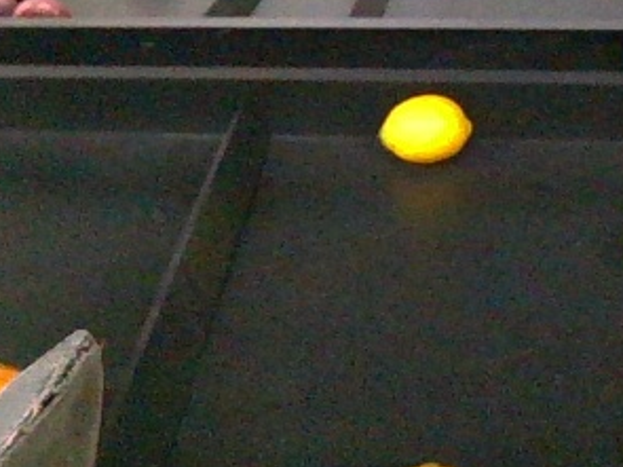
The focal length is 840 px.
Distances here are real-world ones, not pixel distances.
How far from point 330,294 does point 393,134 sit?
0.23 meters

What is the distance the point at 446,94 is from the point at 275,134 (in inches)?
7.84

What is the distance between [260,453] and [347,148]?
403mm

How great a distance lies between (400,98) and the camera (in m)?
0.91

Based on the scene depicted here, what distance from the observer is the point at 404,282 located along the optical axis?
739 millimetres

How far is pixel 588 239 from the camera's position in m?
0.76

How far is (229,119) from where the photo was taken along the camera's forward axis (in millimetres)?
953

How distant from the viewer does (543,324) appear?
68.5 centimetres

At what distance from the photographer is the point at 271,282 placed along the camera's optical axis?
0.76m

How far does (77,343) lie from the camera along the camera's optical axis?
0.314ft

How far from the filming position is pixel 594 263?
2.412ft

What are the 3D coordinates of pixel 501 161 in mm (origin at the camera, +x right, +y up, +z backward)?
(202, 77, -880)

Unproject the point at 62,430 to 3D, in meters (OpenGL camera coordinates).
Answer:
(-0.026, -0.020, -0.091)

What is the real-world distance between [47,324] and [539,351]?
410mm

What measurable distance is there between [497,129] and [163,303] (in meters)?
0.45

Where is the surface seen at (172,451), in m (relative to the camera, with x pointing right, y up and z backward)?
(-0.100, -0.157, -0.629)

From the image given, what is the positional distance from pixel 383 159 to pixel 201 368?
1.078 ft

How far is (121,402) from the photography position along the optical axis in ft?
1.88
